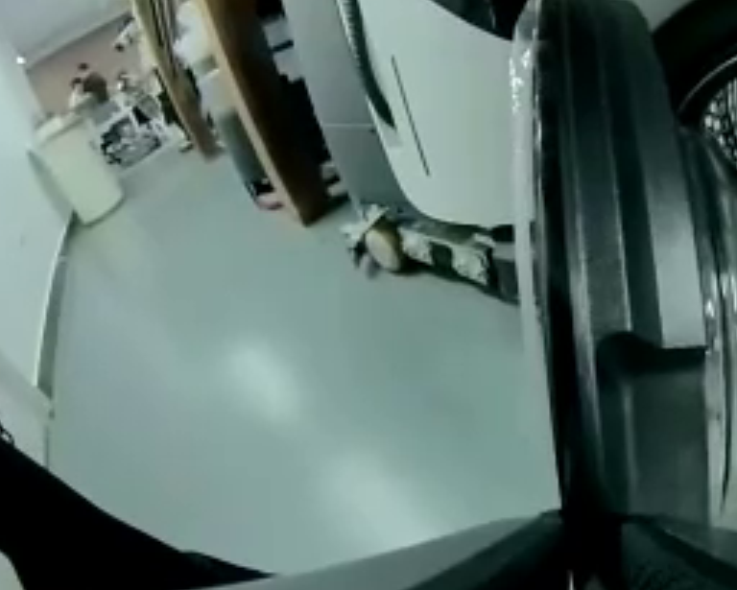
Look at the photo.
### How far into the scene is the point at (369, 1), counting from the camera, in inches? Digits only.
32.8

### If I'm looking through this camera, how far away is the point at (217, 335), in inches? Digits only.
70.7

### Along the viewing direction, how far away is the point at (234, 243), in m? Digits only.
2.300

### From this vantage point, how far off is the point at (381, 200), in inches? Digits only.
49.1

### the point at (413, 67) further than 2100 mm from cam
No

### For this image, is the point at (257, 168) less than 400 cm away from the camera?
Yes

